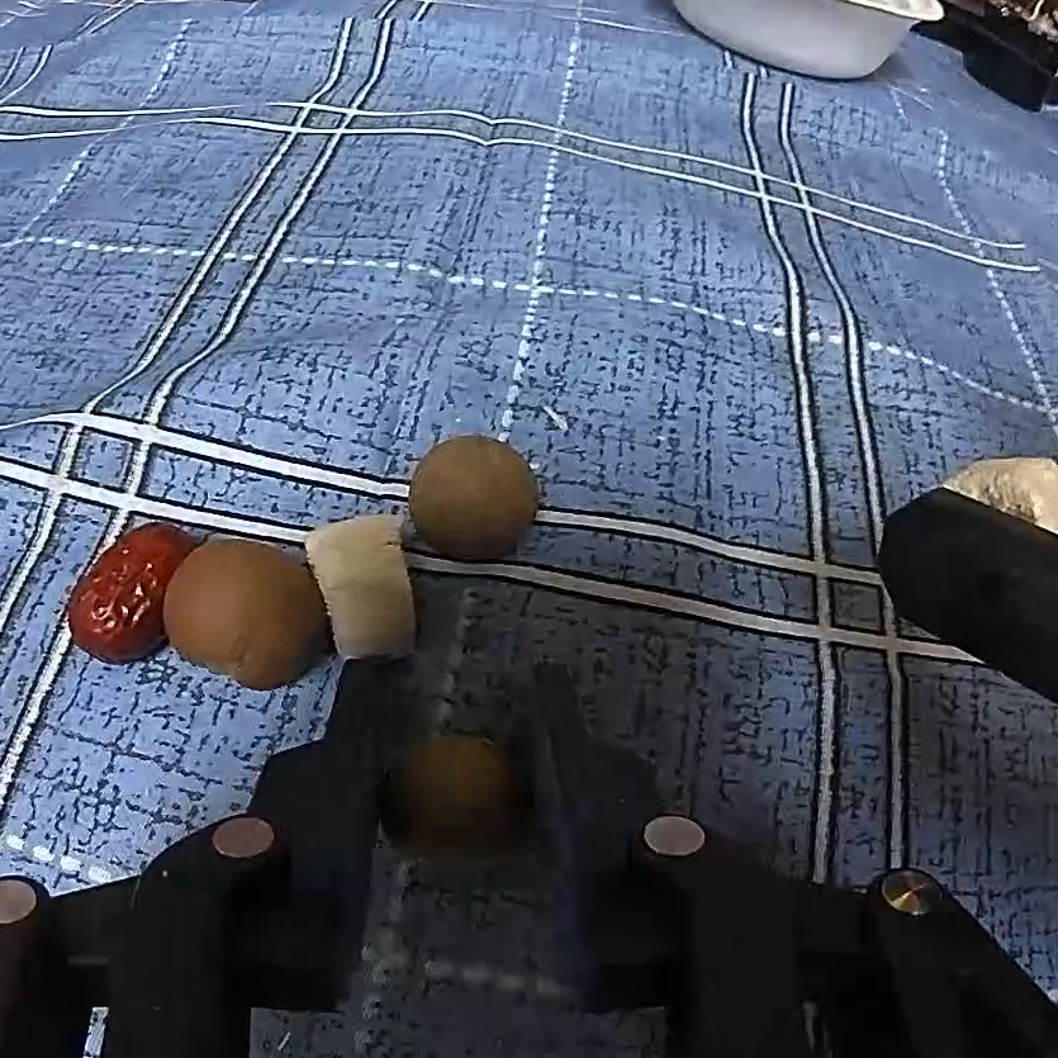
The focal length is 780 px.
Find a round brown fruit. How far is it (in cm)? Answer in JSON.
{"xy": [246, 611], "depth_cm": 11.7}
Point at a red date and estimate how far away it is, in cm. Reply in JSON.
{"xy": [119, 594], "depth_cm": 12.1}
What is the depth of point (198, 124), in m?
0.241
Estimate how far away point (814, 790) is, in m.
0.119
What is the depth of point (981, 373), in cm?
18.4
